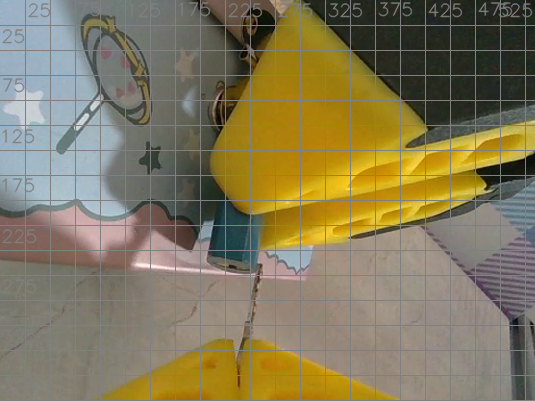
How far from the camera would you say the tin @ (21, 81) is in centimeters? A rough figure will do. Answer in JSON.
{"estimate_cm": 6}
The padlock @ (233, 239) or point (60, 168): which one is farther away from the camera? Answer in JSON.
{"estimate": "padlock @ (233, 239)"}
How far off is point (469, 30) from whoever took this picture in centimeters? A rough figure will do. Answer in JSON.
{"estimate_cm": 8}
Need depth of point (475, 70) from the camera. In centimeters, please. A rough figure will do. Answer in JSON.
{"estimate_cm": 7}
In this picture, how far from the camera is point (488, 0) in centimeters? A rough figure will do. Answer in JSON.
{"estimate_cm": 8}
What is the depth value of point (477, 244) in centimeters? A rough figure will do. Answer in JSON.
{"estimate_cm": 66}
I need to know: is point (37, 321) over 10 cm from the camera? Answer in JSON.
{"estimate": true}
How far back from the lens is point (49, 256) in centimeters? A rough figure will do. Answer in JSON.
{"estimate_cm": 7}
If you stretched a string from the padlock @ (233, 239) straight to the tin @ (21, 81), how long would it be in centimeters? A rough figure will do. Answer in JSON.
{"estimate_cm": 5}
